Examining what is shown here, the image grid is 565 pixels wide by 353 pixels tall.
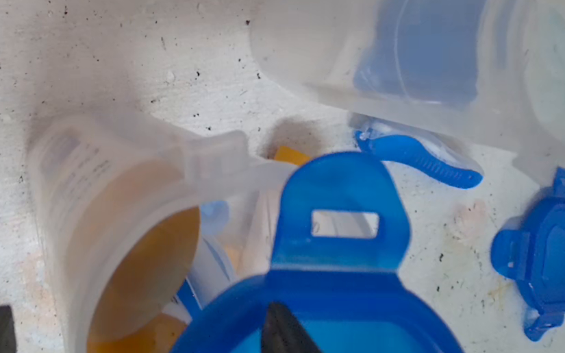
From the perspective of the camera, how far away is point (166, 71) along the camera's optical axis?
0.23 m

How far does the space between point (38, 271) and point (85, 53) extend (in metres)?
0.10

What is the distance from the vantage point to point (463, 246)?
0.40 meters

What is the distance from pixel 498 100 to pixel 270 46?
0.410ft

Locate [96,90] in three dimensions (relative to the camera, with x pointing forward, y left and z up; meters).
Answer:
(0.211, 0.089, 0.037)

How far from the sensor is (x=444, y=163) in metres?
0.35

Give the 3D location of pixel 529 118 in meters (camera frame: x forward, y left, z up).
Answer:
(0.161, -0.069, 0.018)

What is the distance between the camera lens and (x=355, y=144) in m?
0.32

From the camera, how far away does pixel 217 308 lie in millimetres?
107

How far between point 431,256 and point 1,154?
0.30 m

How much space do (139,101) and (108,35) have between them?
36 millimetres

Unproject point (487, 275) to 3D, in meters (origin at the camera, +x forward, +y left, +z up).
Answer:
(0.420, -0.141, -0.062)

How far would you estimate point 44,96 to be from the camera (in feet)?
0.64

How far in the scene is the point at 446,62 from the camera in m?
0.17

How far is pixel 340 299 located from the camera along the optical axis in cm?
12.0

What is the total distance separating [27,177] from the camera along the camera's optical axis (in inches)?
7.90
